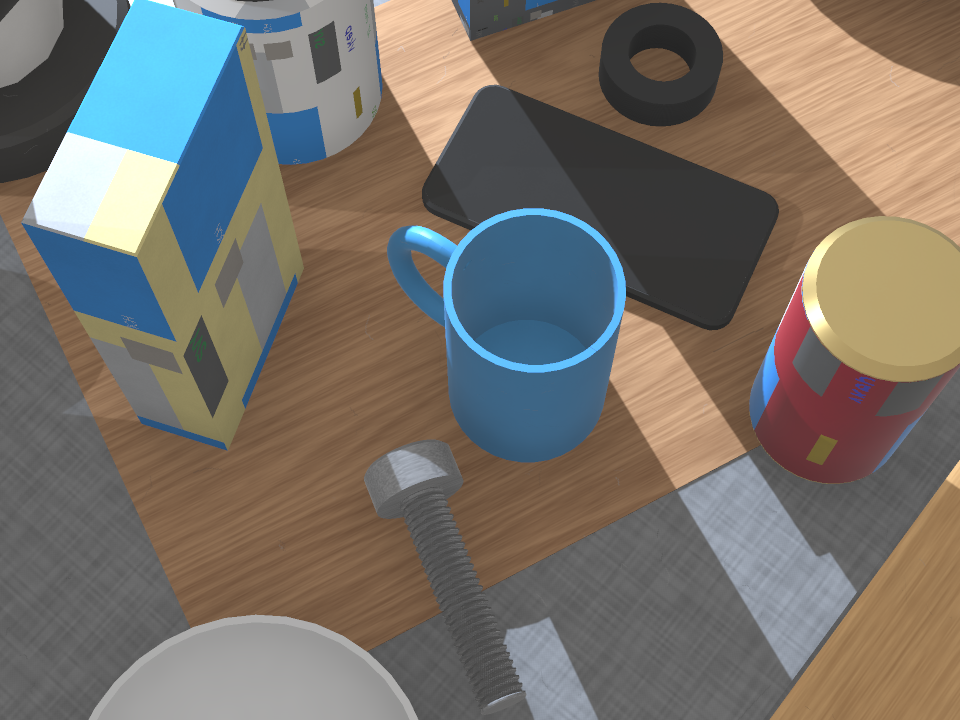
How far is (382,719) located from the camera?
1.857ft

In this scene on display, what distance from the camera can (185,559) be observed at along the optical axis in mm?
609

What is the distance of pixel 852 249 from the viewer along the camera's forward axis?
529mm

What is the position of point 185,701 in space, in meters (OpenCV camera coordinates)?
(-0.116, 0.135, 0.575)

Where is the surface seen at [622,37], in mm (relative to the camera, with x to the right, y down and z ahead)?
(67, -152, 689)

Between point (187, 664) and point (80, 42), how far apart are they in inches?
11.42

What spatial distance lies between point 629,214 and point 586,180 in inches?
1.03

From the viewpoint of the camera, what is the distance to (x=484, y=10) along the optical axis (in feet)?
2.271

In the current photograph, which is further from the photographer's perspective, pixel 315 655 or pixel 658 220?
pixel 658 220

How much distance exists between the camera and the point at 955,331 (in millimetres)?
516

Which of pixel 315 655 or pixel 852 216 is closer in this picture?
pixel 315 655

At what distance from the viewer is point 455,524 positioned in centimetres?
59.4

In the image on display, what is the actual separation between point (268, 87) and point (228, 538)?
0.191m

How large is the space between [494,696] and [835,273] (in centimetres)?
20.5

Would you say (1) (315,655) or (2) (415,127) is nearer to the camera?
(1) (315,655)

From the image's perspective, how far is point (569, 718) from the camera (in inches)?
22.98

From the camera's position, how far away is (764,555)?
610mm
